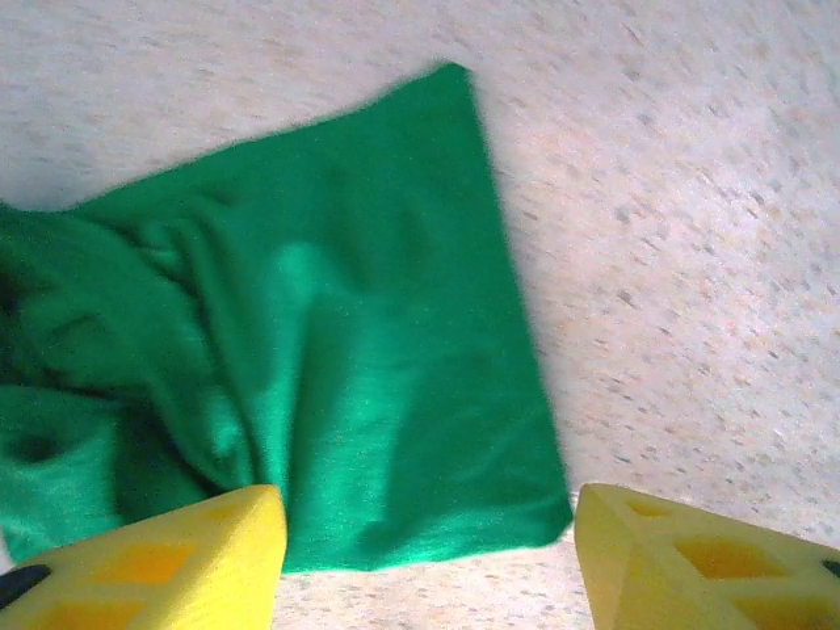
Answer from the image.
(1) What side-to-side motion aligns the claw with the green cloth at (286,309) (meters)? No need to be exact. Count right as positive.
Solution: -0.05
